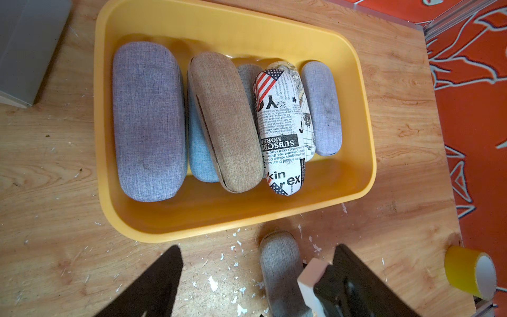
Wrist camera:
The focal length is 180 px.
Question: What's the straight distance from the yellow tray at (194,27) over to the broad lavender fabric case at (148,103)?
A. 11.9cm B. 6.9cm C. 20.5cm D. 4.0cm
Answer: A

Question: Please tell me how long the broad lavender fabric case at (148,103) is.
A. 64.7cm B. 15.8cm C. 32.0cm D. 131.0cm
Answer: B

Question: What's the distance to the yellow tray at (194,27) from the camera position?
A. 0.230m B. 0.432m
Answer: A

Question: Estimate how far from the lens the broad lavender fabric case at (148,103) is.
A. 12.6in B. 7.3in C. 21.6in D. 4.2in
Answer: B

